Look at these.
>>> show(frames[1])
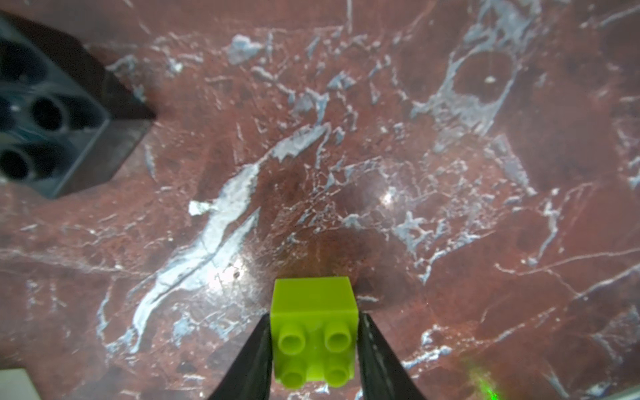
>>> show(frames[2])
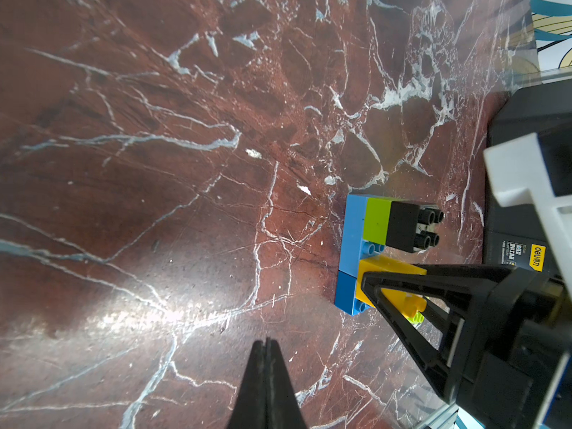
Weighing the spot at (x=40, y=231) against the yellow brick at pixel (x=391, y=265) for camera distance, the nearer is the spot at (x=40, y=231).
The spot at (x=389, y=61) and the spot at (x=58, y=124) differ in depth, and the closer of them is the spot at (x=58, y=124).
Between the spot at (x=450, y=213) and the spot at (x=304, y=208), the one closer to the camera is the spot at (x=304, y=208).
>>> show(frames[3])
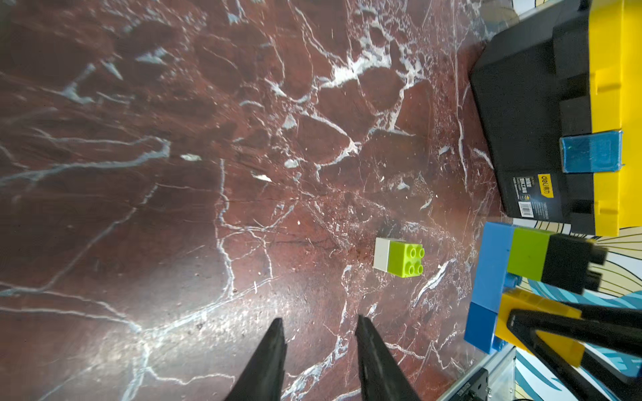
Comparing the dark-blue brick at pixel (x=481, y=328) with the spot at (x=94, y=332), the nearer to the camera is the spot at (x=94, y=332).
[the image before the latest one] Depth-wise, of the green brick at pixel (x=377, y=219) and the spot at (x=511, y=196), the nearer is the spot at (x=511, y=196).
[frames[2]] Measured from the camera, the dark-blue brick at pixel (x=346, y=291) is 8.5 inches away.
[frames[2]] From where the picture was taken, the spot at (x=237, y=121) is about 5.3 inches away.
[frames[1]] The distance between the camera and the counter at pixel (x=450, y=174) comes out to 3.5 inches.
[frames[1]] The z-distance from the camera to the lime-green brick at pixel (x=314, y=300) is 3.3 inches.
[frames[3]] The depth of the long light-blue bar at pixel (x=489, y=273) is 7.1 inches.
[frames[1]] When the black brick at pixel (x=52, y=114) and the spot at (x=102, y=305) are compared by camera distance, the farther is the spot at (x=102, y=305).
